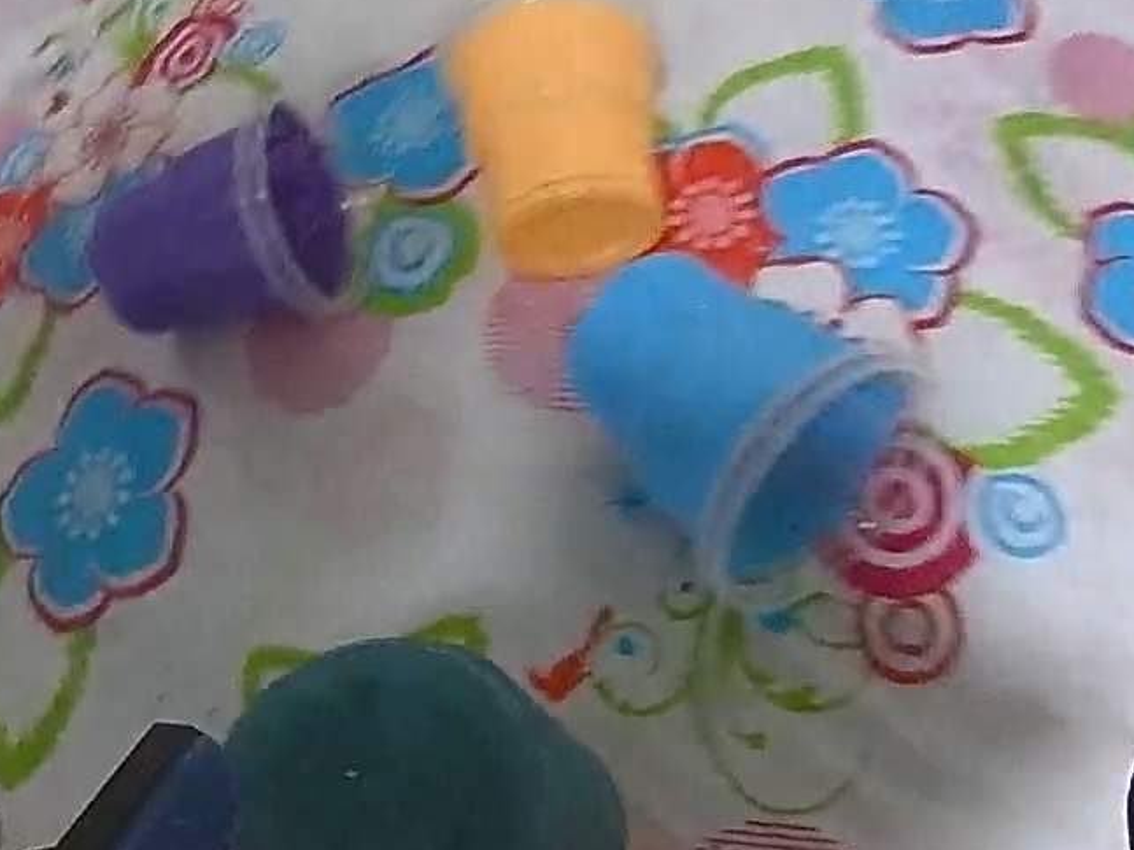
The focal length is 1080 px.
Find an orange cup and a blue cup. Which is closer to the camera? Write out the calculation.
Orange cup: pixel (558, 65), depth ≈ 31.7 cm
Blue cup: pixel (752, 421), depth ≈ 24.4 cm
Compare the depths: 24.4 < 31.7
Answer: blue cup
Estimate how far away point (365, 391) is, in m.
0.339
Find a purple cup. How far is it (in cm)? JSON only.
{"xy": [235, 232], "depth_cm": 29.9}
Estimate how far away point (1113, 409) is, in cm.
31.4
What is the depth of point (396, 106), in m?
0.403
